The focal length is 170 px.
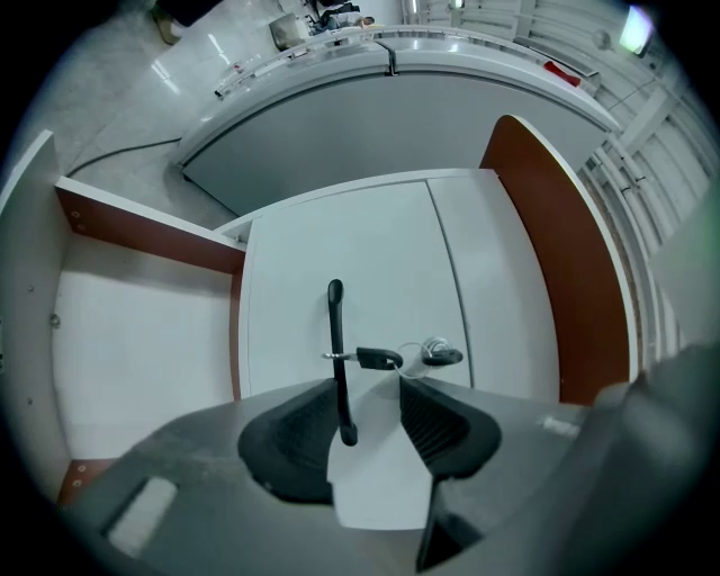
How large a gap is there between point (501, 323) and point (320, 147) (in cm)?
54.9

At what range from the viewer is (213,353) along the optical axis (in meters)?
0.21

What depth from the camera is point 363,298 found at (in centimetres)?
11.5

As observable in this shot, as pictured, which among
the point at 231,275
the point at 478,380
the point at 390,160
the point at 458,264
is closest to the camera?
the point at 478,380

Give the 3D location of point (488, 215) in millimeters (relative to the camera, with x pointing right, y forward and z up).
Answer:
(101, 113, 62)

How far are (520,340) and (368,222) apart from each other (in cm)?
14.0

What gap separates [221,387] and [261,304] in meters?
0.22

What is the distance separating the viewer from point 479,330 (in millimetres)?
96

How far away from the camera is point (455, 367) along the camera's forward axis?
9.3cm

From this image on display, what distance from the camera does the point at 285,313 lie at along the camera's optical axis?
12.2 cm

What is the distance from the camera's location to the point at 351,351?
109 mm

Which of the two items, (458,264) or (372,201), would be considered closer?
(458,264)

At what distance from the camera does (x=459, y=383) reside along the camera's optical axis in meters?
0.09

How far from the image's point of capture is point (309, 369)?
0.11m

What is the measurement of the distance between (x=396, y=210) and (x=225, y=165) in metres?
0.58

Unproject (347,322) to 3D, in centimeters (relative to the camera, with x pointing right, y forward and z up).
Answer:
(-1.2, 11.3, -2.0)

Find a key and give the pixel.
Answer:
(380, 358)

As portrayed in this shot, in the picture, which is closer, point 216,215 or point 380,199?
point 380,199
